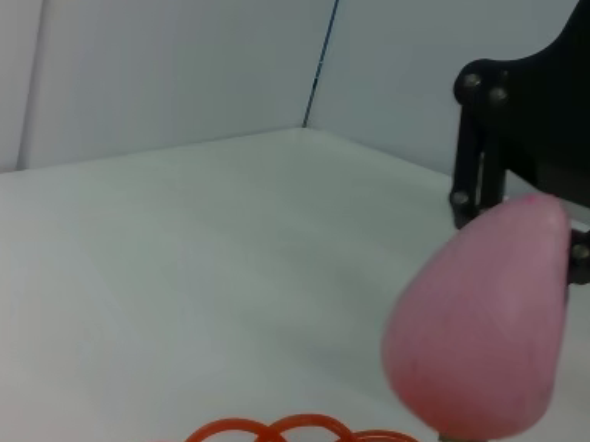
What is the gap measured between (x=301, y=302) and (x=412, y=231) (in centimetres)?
18.7

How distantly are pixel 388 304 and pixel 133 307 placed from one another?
155 millimetres

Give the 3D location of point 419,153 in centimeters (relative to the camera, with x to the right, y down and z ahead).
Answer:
(11.3, -6.1, 85.3)

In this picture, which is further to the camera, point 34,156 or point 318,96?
point 318,96

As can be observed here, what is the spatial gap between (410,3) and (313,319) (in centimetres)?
42.7

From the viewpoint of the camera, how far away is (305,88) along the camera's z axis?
33.69 inches

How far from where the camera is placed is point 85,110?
0.613 meters

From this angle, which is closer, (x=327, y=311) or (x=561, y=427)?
(x=561, y=427)

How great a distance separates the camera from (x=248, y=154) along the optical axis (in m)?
0.757

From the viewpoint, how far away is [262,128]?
2.691 ft

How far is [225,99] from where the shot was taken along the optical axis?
74.9 cm

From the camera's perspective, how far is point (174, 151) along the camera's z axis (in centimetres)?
71.1

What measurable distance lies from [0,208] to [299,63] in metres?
0.374

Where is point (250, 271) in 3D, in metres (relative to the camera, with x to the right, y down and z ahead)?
(-0.025, 0.029, 0.524)

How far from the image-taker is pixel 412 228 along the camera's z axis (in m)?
0.676

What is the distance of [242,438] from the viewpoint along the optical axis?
1.200 feet

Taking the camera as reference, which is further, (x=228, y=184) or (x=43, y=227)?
(x=228, y=184)

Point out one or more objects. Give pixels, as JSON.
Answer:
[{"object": "peach", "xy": [475, 333]}]
